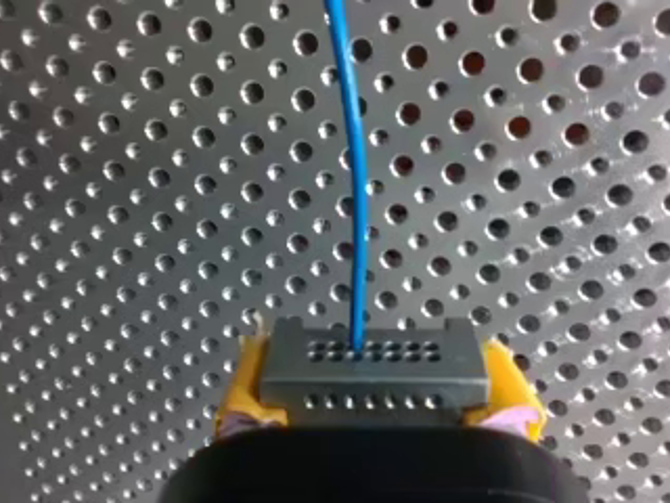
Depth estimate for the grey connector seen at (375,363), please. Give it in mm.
Approx. 116 mm.
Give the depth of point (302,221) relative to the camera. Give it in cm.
Approx. 26.2 cm.
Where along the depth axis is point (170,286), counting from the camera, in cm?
Approx. 29.0 cm.
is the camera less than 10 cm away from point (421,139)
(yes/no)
No.
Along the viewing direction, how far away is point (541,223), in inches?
Approx. 9.4 in.
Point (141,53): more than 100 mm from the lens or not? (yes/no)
Yes.
